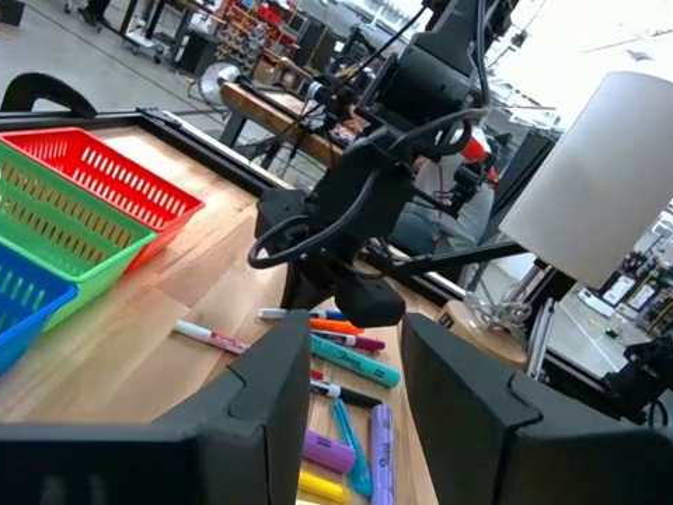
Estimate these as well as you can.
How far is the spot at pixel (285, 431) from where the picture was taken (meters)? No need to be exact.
0.07 meters or so.

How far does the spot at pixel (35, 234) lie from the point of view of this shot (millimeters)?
361 millimeters.

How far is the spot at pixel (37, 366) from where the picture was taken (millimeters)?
269 millimeters from the camera.

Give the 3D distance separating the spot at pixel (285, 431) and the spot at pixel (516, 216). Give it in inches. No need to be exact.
They're about 25 inches apart.

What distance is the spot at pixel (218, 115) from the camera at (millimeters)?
The spot at pixel (218, 115) sits about 4726 millimeters away.

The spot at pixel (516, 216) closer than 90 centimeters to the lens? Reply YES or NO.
YES

